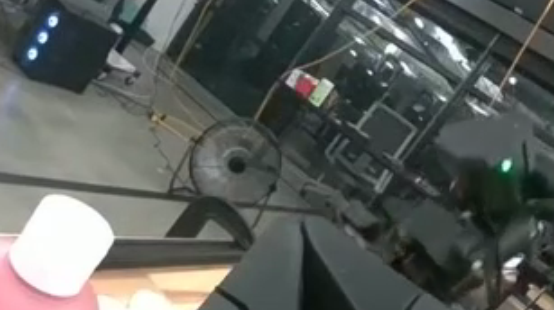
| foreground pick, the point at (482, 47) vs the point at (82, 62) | The point at (82, 62) |
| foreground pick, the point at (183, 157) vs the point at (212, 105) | The point at (183, 157) |
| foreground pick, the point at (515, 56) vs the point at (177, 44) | The point at (515, 56) |
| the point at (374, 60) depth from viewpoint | 4.68 meters |
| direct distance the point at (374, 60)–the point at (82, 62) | 2.25 meters |
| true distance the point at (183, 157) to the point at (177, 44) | 1.63 meters |
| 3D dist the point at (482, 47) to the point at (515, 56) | 0.24 meters |
